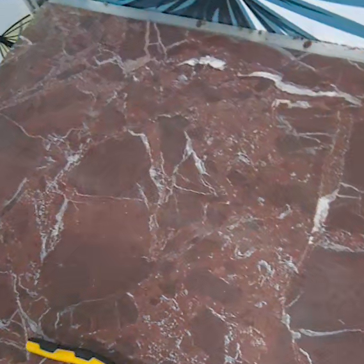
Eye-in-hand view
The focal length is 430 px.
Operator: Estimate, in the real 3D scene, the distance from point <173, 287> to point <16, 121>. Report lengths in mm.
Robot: The distance is about 298 millimeters.
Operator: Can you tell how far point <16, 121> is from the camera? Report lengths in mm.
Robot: It's 547 millimeters away.
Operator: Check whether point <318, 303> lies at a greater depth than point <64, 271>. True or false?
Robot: false
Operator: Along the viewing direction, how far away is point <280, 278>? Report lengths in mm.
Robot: 358 millimeters.
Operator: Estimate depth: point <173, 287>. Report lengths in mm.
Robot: Point <173, 287> sits about 381 millimeters away.
